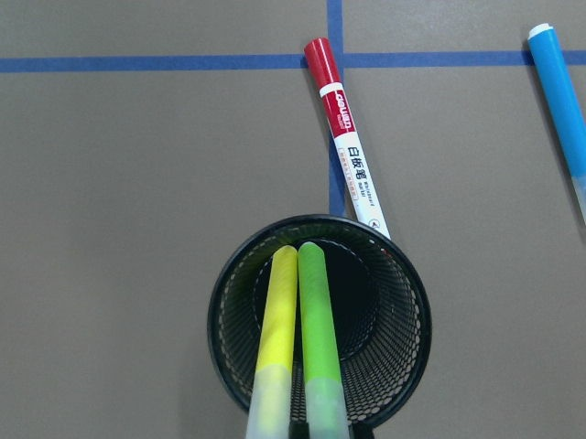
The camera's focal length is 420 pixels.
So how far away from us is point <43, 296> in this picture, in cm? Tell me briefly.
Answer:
Point <43, 296> appears at a camera distance of 27.0 cm.
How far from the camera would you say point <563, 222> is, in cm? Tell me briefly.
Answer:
The z-distance from the camera to point <563, 222> is 26.5 cm.
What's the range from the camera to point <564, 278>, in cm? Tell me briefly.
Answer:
Point <564, 278> lies at roughly 26.2 cm from the camera.
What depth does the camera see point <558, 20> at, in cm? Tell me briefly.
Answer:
From the viewpoint of this photo, point <558, 20> is 27.8 cm away.
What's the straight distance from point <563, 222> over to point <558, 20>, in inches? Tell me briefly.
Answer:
The vector from point <563, 222> to point <558, 20> has a length of 5.3 in.
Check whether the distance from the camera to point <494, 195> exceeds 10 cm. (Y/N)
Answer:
Y
